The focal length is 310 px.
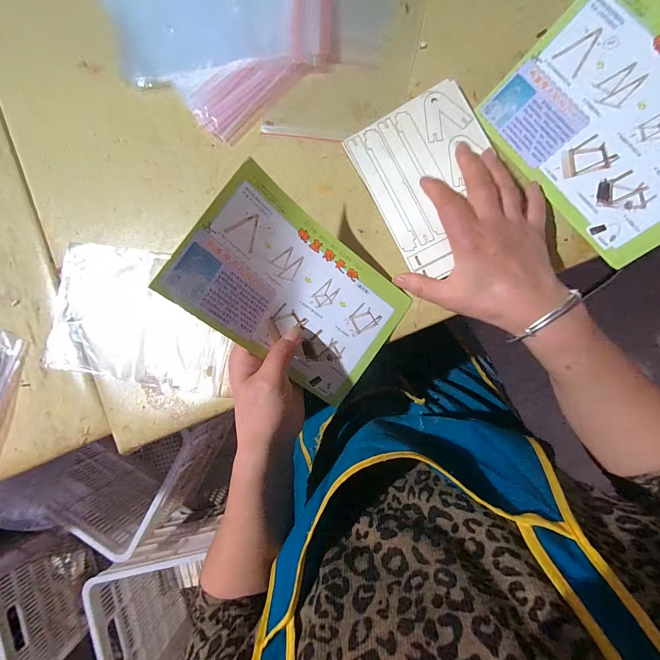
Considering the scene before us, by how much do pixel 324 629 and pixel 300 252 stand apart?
285 mm

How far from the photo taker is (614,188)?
29.7 centimetres

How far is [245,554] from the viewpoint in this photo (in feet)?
1.01

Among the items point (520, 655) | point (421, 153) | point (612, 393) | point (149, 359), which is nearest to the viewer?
point (520, 655)

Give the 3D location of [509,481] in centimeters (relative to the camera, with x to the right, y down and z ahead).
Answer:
(13.0, 11.0, 22.9)

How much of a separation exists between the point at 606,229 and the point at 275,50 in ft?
1.31

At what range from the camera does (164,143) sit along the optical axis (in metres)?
0.38

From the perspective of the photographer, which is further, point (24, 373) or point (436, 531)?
point (24, 373)

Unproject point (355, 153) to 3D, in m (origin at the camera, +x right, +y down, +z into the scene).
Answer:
(0.027, -0.188, 0.336)

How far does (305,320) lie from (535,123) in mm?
301

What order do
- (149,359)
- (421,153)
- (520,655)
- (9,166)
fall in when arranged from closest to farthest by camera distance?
(520,655) < (421,153) < (149,359) < (9,166)

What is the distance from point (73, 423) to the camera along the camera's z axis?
391mm

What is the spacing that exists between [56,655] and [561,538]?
1589 millimetres

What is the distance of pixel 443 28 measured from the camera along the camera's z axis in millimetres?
342

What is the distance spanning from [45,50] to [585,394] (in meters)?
0.77

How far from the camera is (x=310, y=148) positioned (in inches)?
14.10

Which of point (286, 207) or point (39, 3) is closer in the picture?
point (286, 207)

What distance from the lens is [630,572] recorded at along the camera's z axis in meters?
0.18

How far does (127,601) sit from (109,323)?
1.06 metres

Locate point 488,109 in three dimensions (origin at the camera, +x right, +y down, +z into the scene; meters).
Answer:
(0.164, -0.230, 0.328)

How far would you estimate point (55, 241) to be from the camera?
0.40 meters

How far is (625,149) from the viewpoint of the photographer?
11.27 inches

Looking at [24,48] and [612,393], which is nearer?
[612,393]
